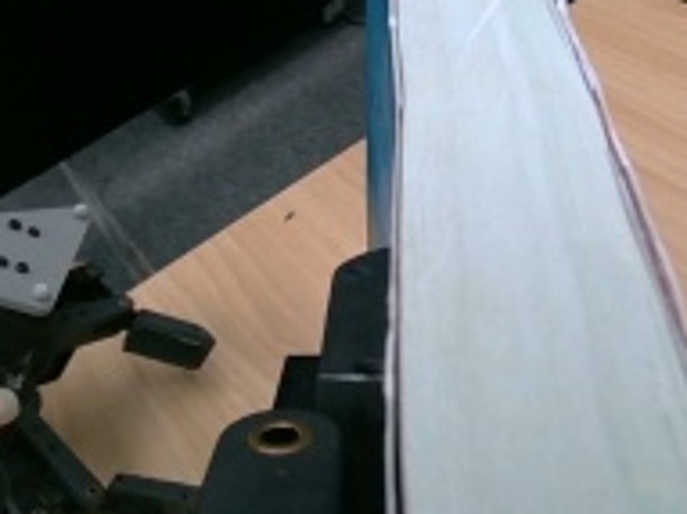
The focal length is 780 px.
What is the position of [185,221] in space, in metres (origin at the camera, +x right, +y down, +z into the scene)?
(-0.283, -0.065, 1.436)

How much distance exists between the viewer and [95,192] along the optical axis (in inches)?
61.77

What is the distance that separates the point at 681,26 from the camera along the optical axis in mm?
489

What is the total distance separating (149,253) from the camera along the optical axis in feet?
4.62

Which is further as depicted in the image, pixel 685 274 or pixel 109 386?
pixel 109 386

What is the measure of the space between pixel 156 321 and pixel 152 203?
3.774ft

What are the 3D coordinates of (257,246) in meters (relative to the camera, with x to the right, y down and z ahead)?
(-0.050, -0.006, 0.462)

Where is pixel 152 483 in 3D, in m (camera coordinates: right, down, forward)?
(-0.074, 0.089, 0.312)

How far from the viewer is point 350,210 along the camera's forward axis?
0.46 m

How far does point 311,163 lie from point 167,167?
0.31m

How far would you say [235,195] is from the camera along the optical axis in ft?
4.75

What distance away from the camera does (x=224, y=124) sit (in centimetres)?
160.8

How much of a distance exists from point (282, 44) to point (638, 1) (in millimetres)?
1310

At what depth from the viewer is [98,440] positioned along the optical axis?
1.315 feet

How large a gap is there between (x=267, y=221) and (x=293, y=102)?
1.16 m

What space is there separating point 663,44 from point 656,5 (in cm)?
4.6

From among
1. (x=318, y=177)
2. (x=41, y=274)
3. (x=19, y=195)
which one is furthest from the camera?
(x=19, y=195)

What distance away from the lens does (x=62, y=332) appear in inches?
13.62

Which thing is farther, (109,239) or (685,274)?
(109,239)

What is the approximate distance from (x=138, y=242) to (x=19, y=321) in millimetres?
1136

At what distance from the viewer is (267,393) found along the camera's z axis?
38.8 centimetres

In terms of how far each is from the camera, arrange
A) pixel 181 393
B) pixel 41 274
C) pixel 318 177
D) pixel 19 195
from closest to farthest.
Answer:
pixel 41 274 < pixel 181 393 < pixel 318 177 < pixel 19 195

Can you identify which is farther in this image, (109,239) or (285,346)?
(109,239)
